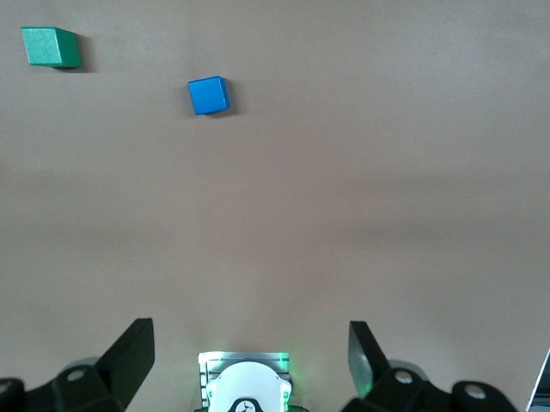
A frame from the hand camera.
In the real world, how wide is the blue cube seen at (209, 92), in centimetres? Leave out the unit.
5.4
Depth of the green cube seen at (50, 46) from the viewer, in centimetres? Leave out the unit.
47.4
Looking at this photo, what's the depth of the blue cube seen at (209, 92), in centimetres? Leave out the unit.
50.0
